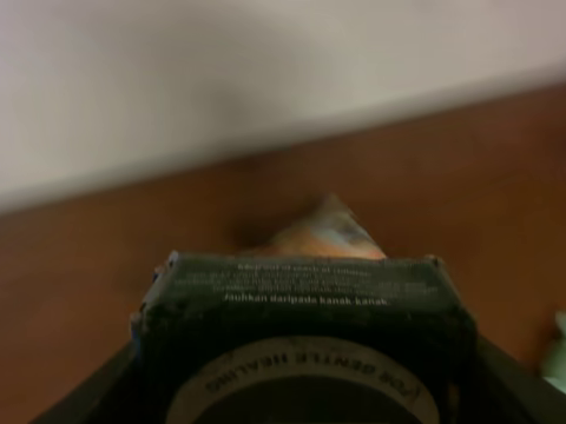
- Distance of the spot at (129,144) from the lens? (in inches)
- It's roughly 11.5 inches from the lens.
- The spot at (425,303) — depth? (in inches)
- I'd estimate 2.7 inches.
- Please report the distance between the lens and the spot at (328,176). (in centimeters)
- Roughly 35.7 centimeters.
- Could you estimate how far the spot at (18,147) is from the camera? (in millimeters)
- Approximately 253 millimeters.
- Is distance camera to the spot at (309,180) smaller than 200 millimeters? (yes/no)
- no
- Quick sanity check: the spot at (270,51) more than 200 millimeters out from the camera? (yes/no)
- yes
